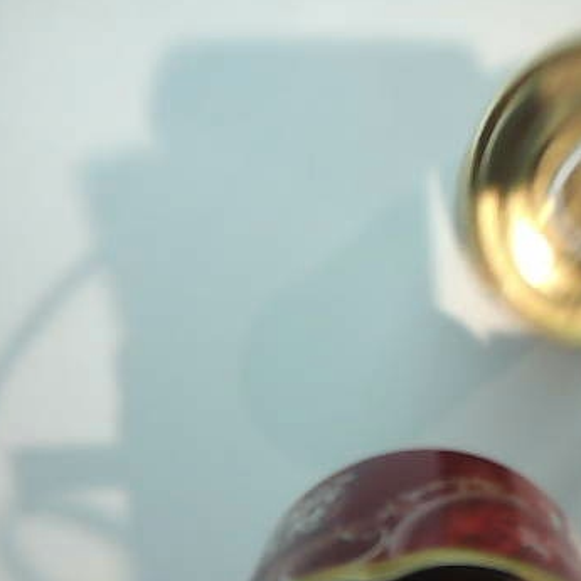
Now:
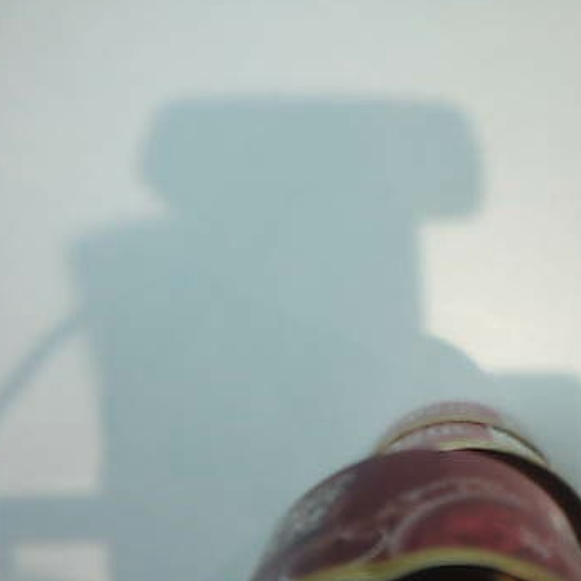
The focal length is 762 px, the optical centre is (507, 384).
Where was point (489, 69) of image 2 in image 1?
out of view
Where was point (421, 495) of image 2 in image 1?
on the gripper
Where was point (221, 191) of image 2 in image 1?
out of view
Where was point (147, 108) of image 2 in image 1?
out of view
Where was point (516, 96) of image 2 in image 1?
out of view
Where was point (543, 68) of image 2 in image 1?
out of view
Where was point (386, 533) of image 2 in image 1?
on the gripper
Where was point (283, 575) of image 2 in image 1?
on the gripper
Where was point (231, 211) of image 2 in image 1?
out of view
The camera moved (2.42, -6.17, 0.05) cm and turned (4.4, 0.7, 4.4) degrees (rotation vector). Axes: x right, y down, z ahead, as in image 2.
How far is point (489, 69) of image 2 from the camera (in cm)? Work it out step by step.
Same point in image 1: out of view, so can't triangulate
Depth: about 20.4 cm
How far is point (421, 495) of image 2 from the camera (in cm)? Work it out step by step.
Same point in image 1: it moves with the camera, so can't triangulate
Depth: about 10.1 cm
